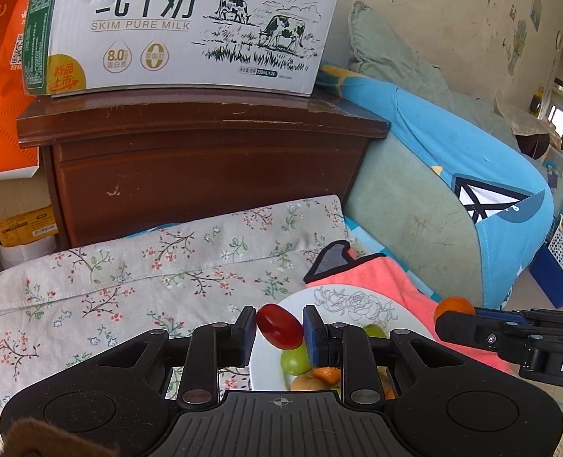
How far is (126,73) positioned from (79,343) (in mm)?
267

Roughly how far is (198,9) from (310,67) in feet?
0.58

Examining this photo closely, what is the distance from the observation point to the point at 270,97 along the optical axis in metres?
0.33

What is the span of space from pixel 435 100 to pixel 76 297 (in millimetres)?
1035

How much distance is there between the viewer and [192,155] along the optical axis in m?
0.29

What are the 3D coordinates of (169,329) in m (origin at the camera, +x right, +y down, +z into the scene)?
(-0.103, 0.092, 0.237)

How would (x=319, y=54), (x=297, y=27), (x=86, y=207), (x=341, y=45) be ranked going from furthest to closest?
(x=341, y=45) > (x=319, y=54) > (x=297, y=27) > (x=86, y=207)

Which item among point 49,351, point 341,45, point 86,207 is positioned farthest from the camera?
point 341,45

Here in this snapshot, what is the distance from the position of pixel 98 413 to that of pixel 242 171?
1.043 feet

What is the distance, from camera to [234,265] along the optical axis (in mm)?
334

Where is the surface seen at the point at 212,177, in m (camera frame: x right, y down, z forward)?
(-0.080, -0.059, 0.324)

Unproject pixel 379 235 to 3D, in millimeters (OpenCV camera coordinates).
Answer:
(168, 11, 476)

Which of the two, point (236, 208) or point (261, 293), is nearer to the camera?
point (261, 293)

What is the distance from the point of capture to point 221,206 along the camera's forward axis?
0.36m

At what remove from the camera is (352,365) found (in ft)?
0.23

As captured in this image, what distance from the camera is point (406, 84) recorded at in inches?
25.52

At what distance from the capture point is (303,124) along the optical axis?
0.33 metres

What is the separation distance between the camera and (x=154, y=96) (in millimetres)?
234

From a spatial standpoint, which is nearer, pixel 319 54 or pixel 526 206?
pixel 526 206

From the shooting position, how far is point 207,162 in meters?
0.31

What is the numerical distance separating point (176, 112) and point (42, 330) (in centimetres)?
24.5

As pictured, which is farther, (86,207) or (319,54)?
(319,54)

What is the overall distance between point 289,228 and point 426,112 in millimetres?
273
